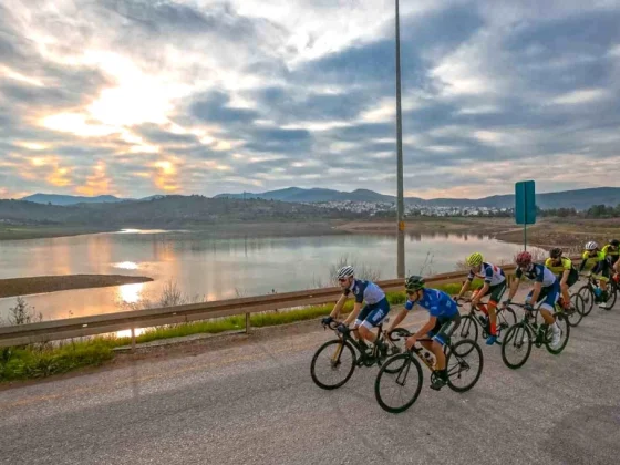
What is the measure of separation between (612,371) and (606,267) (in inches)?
213

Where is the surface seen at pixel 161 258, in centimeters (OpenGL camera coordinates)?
(-1596, -283, -4767)

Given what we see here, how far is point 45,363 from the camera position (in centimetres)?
740

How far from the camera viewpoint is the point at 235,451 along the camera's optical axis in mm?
4630

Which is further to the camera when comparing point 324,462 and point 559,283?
point 559,283

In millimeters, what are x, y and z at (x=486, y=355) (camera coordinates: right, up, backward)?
(3197, -2234, -7571)

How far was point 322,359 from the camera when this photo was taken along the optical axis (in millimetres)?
6414

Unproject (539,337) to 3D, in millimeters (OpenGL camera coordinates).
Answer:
(4073, -1857, -7358)

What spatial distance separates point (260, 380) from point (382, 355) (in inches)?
74.2

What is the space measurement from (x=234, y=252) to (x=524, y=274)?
45.1 meters

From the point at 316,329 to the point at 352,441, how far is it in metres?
5.06

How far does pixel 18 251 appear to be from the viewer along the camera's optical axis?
6027 cm

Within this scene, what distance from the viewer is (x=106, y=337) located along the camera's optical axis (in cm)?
1037

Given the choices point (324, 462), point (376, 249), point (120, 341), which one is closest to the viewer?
point (324, 462)

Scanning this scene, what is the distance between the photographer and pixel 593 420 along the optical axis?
5008mm

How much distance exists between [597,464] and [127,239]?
283 feet

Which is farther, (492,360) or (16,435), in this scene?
(492,360)

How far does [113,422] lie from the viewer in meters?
5.42

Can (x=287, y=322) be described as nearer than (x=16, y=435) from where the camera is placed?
No

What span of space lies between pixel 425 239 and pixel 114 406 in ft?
210

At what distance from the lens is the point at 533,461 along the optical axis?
167 inches

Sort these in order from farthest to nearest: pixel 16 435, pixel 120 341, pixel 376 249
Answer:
1. pixel 376 249
2. pixel 120 341
3. pixel 16 435

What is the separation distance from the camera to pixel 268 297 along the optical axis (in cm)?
1029
